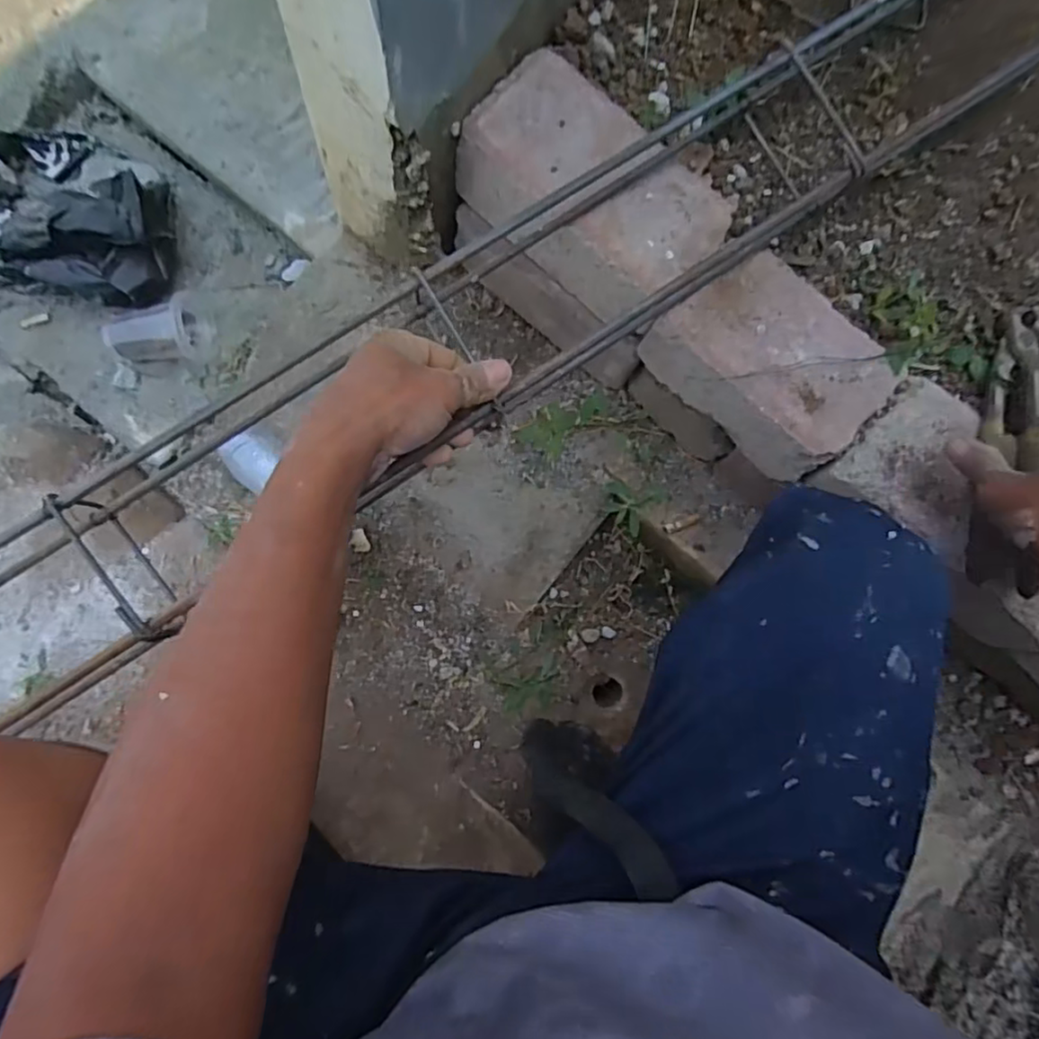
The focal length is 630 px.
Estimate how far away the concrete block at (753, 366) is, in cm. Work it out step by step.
Edge pixels: (678, 305), (845, 450)
Actual size ≈ 17.8 cm
Size in the image = √((845 - 678)² + (450 - 305)²) = 221 px
Depth = focal length × actual size / size in the image = 630 × 17.8 / 221 = 50.7 cm
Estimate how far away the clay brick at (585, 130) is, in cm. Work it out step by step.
Edge pixels: (480, 102), (680, 273)
Actual size ≈ 21.1 cm
Size in the image = √((680 - 480)² + (273 - 102)²) = 263 px
Depth = focal length × actual size / size in the image = 630 × 21.1 / 263 = 50.5 cm
